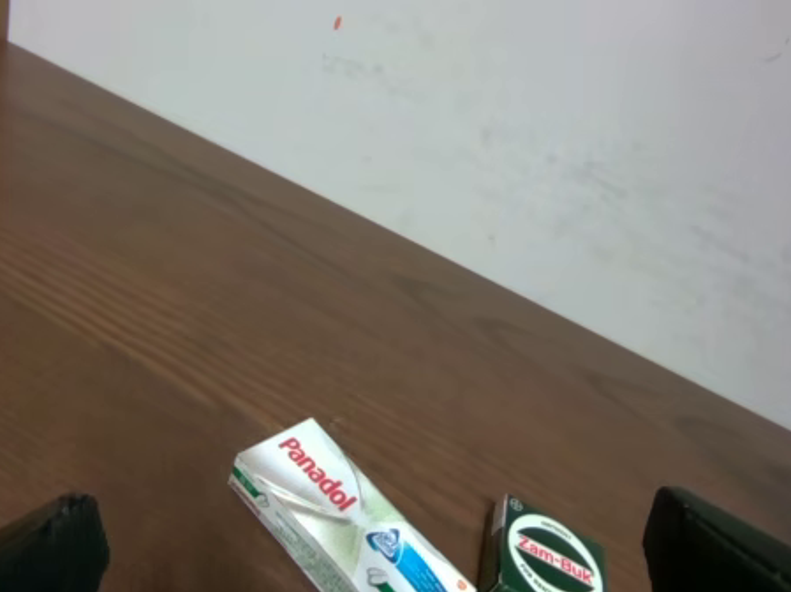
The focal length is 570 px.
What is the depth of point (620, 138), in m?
0.512
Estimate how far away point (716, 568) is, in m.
0.067
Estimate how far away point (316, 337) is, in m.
0.418
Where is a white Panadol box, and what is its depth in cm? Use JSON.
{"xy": [395, 589], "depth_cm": 24.5}
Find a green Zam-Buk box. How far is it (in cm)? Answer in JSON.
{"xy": [543, 591], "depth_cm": 28.0}
